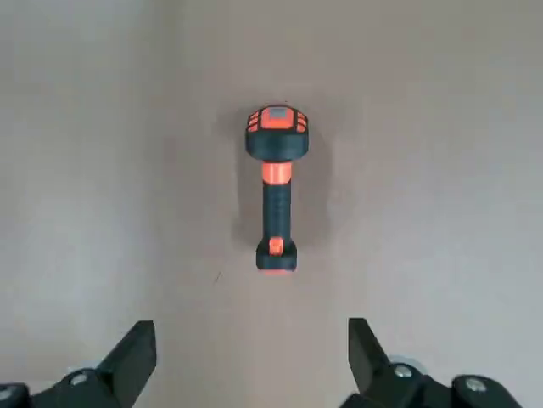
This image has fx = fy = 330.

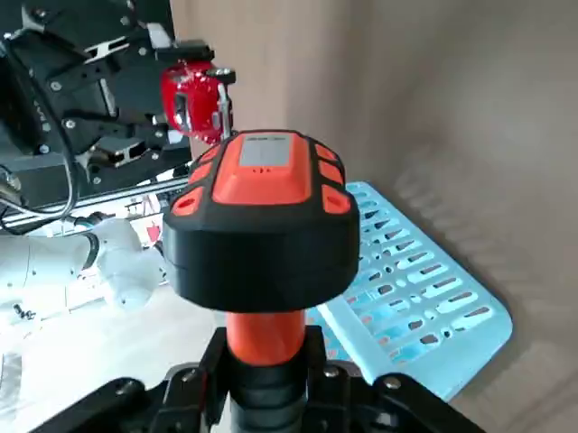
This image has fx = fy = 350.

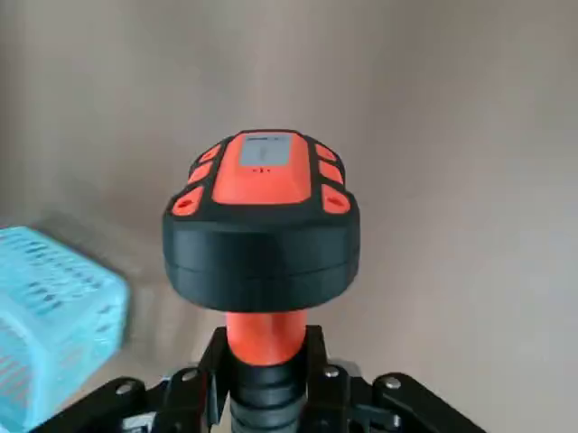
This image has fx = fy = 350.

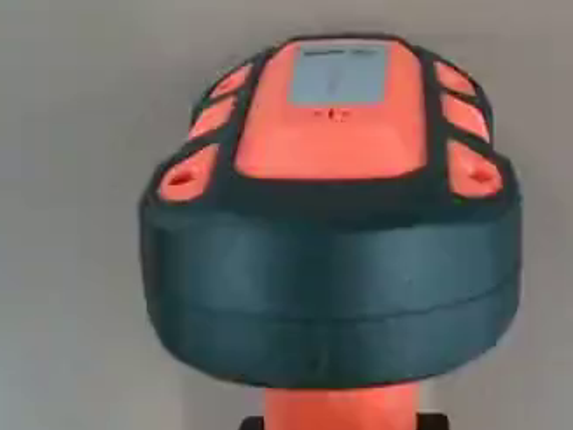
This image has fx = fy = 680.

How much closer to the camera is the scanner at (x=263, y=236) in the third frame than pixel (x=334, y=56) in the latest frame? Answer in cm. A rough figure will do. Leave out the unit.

5

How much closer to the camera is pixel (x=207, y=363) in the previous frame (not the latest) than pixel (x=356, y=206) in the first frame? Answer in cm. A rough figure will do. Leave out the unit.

30

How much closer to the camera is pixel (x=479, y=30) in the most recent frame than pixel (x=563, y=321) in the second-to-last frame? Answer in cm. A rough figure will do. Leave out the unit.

20

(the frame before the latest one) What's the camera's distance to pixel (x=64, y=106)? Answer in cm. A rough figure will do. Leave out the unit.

52

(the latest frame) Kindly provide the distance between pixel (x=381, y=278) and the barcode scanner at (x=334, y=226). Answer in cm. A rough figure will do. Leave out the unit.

1

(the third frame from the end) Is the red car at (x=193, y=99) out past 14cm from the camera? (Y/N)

Y

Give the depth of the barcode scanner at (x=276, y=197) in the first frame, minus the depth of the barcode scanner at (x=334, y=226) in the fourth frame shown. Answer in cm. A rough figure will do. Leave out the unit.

25

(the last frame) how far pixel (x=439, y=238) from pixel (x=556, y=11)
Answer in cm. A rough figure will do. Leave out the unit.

12

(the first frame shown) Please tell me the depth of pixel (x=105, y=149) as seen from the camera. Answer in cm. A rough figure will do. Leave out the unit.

42

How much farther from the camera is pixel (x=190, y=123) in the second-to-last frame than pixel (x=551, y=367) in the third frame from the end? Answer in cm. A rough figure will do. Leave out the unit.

15

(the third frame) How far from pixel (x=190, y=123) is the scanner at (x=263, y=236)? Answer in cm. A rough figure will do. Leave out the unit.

40

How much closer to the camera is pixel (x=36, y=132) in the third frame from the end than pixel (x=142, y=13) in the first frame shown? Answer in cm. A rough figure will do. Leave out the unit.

12

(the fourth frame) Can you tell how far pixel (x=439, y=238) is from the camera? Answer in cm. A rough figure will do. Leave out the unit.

10

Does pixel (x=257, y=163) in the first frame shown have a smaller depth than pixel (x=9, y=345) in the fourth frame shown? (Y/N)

N

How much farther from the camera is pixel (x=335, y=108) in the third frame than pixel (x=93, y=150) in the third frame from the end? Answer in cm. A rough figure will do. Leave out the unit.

7

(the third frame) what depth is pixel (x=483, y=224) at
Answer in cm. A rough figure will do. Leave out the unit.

39

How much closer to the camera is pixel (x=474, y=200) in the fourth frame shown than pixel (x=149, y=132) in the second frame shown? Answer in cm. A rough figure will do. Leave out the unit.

22

